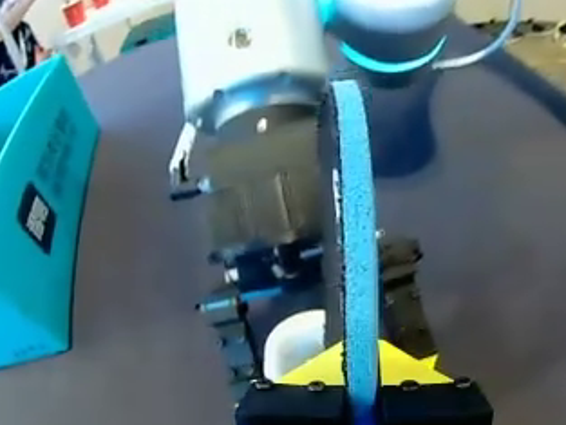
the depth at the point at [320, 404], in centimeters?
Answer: Approximately 8.2 cm
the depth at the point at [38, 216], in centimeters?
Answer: Approximately 32.6 cm
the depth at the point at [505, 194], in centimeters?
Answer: Approximately 31.4 cm
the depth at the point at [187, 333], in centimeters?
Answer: Approximately 29.7 cm
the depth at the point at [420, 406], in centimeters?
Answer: Approximately 7.7 cm
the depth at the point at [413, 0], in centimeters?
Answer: Approximately 20.8 cm
